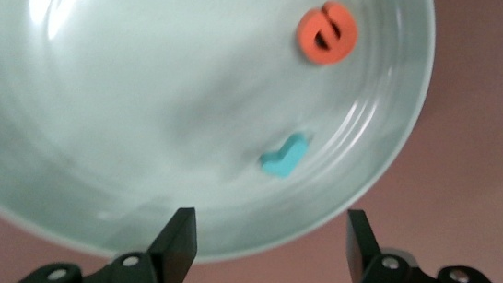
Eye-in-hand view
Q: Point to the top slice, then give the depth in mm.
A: No top slice in this image
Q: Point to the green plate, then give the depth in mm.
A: (110, 102), 158mm
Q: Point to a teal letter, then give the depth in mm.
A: (284, 156), 184mm
